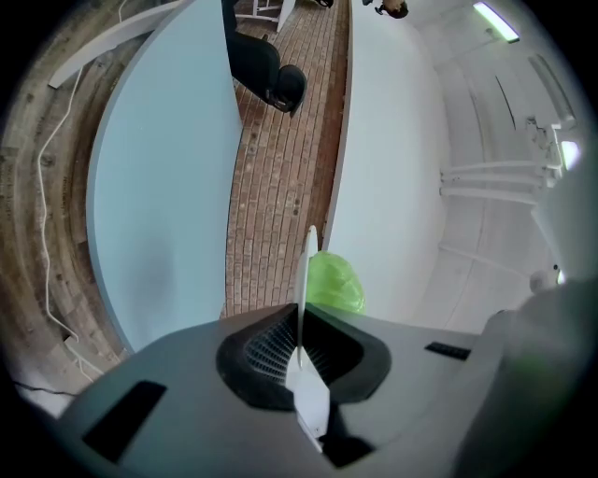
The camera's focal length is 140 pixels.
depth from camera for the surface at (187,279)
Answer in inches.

Roughly 14.1 in from the viewpoint.

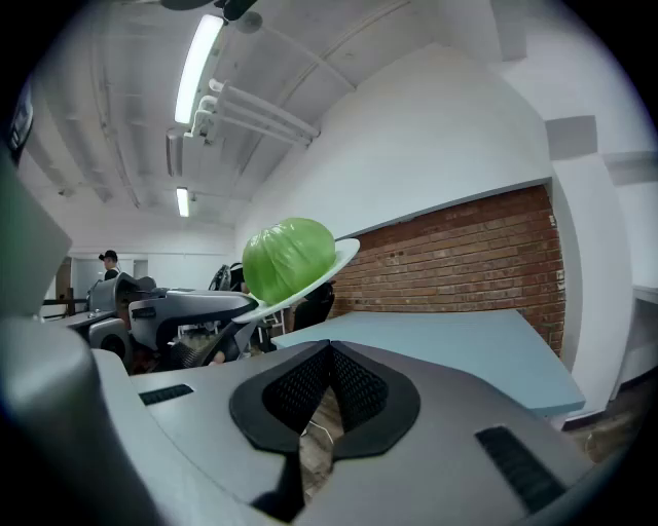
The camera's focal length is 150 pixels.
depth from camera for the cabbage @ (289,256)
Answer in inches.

Roughly 4.2 in from the viewpoint.

